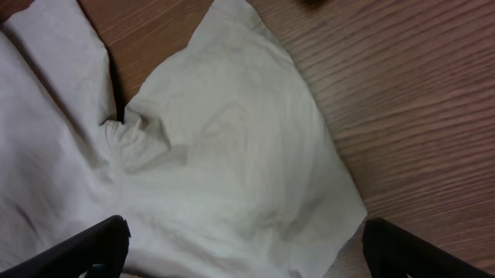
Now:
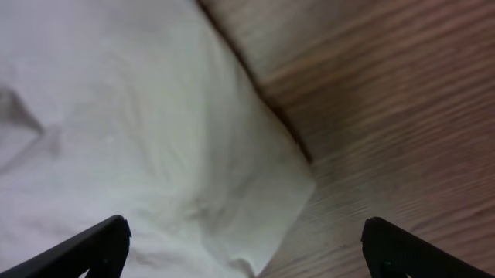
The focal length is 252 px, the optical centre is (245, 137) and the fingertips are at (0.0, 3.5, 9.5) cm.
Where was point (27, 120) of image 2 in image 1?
[164, 138]
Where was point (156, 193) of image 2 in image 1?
[240, 204]
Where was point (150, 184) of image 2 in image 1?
[237, 197]
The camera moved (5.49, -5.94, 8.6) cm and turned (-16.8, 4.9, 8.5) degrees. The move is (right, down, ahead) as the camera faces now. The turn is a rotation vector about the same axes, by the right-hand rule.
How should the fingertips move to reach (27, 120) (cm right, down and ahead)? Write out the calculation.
Match in image 1: (164, 138)
Lens distortion: small
Without the rotation = (164, 138) rotated by (16.8, -4.9, -8.5) degrees = (131, 76)
Shift in x = 131 - 27 = 104 px
Pixels from centre = 131 - 245 = -114 px
Depth = (focal length * move right - pixels from centre * move ahead) / shift = (252 * 5.49 - (-114) * 8.6) / 104 = (1383.48 - (-980.4)) / 104 = 2363.88 / 104 = 22.7 cm
Right of the camera: about -19.9 cm
Down from the camera: about -1.6 cm
From the fingertips = (right, down, depth) - fingertips = (-19.9, -1.6, 22.7) - (0.0, 3.5, 9.5) = (-19.9, -5.1, 13.2) cm
Is that point where the fingertips would close? no
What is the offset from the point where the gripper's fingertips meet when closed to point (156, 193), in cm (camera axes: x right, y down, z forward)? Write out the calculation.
Match in image 1: (240, 204)
Lens distortion: small
Without the rotation = (240, 204) rotated by (16.8, -4.9, -8.5) degrees = (223, 131)
Shift in x = 223 - 156 = 67 px
Pixels from centre = 223 - 245 = -22 px
Depth = (focal length * move right - pixels from centre * move ahead) / shift = (252 * 5.49 - (-22) * 8.6) / 67 = (1383.48 - (-189.2)) / 67 = 1572.68 / 67 = 23.5 cm
Right of the camera = (x - centre x) * depth / focal length = (156 - 245) * 23.5 / 252 = -8.3 cm
Down from the camera = (y - centre y) * depth / focal length = (193 - 137) * 23.5 / 252 = 5.2 cm
From the fingertips = (right, down, depth) - fingertips = (-8.3, 5.2, 23.5) - (0.0, 3.5, 9.5) = (-8.3, 1.7, 14.0) cm
Is that point where the fingertips would close? no
